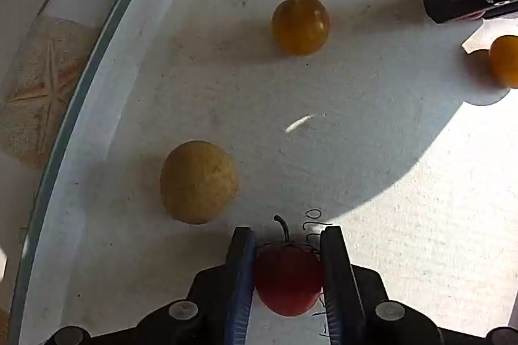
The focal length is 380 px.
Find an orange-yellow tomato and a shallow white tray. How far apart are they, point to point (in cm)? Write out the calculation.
Orange-yellow tomato: at (301, 21), depth ≈ 12.8 cm
Shallow white tray: at (383, 135), depth ≈ 13.9 cm
Offset in the image plane ≈ 5.0 cm
Depth offset = 13.9 - 12.8 = 1.1 cm
Straight-line distance = √(offset in the image plane² + depth offset²) = √(5.0² + 1.1²) = 5.1 cm
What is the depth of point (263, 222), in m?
0.131
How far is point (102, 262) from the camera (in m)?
0.127
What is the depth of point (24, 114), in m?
0.138
